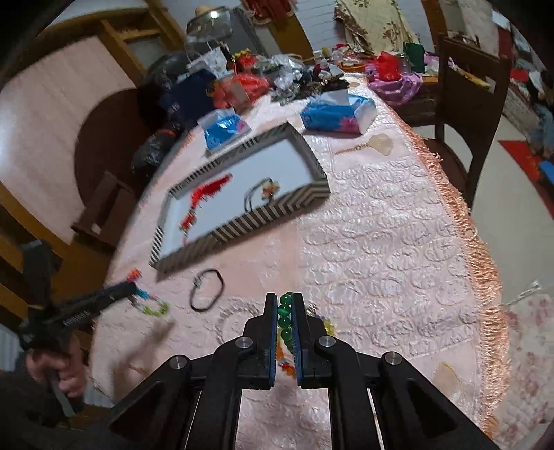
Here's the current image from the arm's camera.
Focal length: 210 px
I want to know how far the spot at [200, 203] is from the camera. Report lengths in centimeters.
42.6 centimeters
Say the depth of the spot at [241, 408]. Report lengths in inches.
7.2 inches
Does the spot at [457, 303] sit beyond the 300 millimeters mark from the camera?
nope
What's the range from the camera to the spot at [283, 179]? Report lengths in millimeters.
352 millimeters
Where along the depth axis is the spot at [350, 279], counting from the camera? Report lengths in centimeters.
21.8 centimeters
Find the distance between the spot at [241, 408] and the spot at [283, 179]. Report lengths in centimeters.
34.1 centimeters
